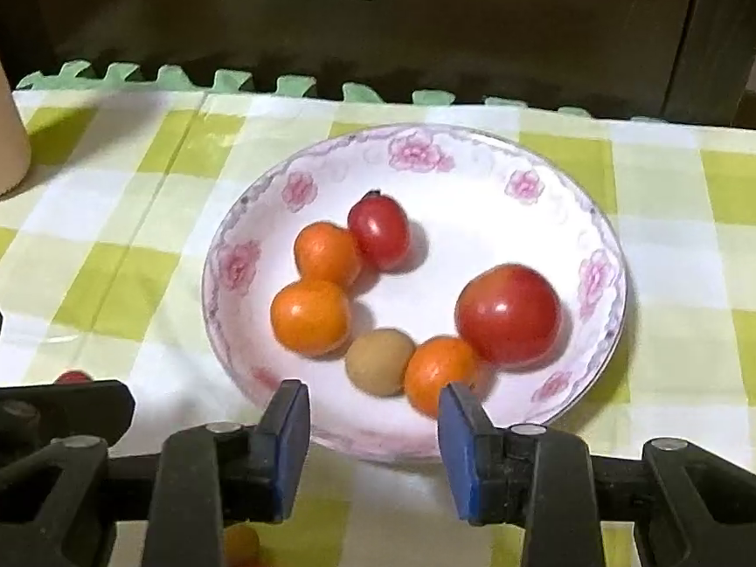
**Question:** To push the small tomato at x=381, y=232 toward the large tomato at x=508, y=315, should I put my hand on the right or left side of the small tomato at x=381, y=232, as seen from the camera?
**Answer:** left

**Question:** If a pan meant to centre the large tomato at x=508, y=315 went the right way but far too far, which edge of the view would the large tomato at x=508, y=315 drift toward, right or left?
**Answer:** left

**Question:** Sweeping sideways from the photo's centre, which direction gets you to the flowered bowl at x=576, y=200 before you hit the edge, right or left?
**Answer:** right

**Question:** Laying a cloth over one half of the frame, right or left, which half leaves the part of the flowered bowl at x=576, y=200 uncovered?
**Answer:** left

